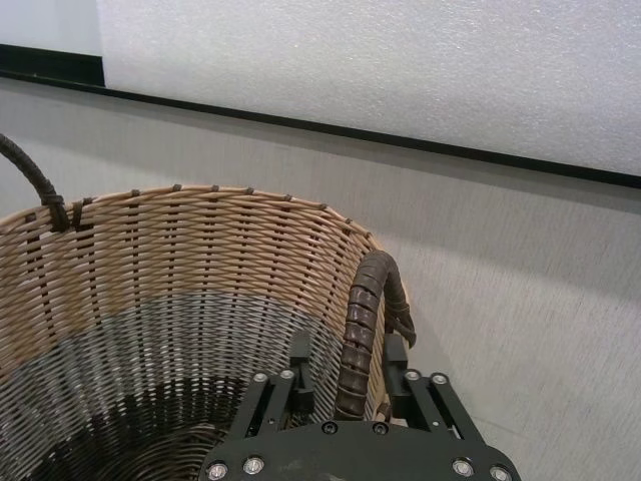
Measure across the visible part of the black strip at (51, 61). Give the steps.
True size ≈ 4.5 cm
Opposite edges: (50, 78), (53, 51)
Size in pixels = sqrt((53 - 50)^2 + (78 - 51)^2) = 27 px
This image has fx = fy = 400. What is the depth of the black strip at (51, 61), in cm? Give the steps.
Distance from the camera = focal length * true size / size in pixels = 400 * 4.5 / 27 = 66.7 cm
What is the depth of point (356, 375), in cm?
13.3
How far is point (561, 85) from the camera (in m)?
0.370
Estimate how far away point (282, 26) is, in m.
0.469
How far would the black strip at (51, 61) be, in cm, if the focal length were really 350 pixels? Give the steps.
Distance from the camera = focal length * true size / size in pixels = 350 * 4.5 / 27 = 58.3 cm
